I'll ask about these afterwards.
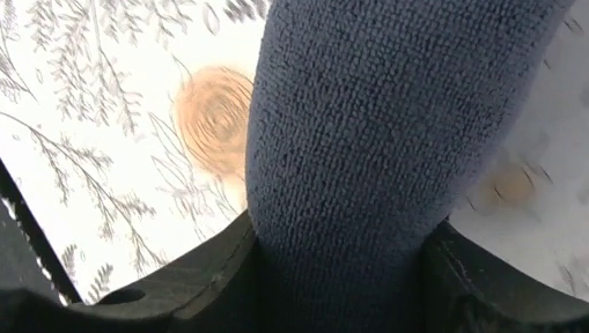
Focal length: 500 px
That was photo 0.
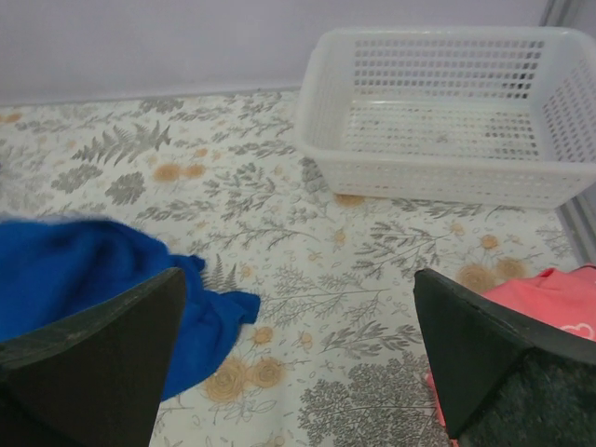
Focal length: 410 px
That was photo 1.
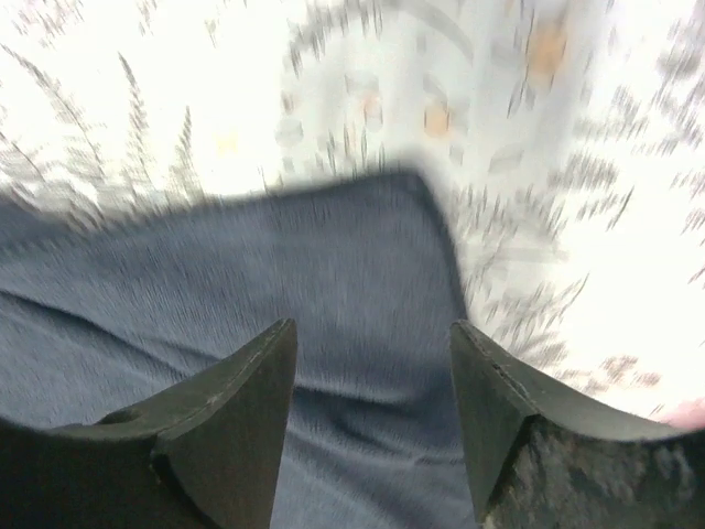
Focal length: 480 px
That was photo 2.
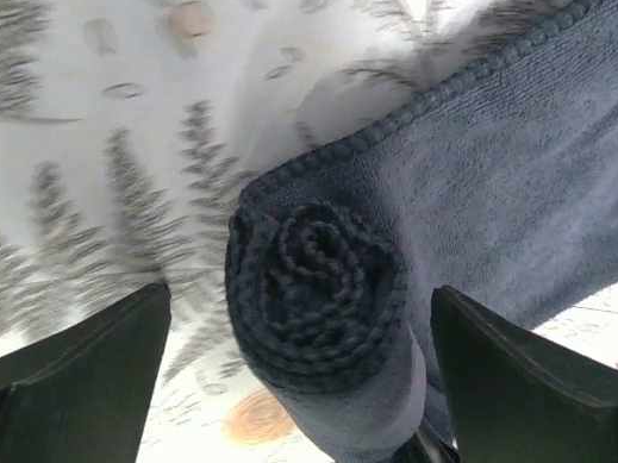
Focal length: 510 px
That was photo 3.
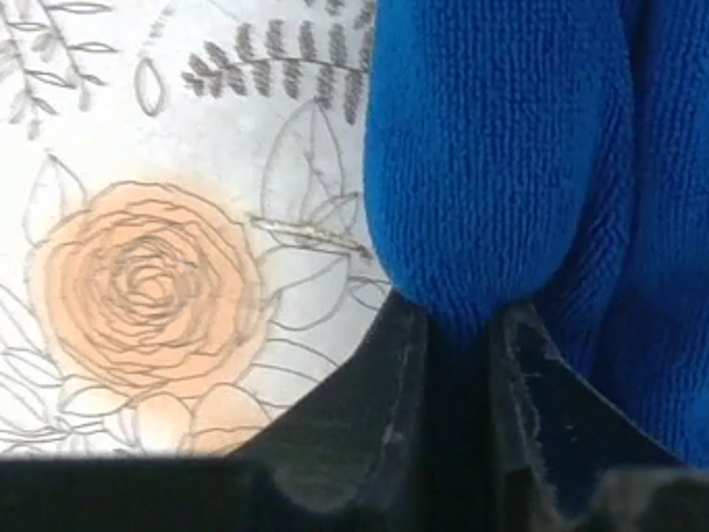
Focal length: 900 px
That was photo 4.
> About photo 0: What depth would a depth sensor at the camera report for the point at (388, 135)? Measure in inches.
3.5 in
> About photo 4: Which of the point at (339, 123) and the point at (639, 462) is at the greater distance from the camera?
The point at (339, 123)
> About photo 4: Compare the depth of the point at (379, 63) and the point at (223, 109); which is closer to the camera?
The point at (379, 63)
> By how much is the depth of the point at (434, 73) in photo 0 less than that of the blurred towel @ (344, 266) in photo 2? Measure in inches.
4.4 in
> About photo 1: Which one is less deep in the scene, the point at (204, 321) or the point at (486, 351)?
The point at (486, 351)
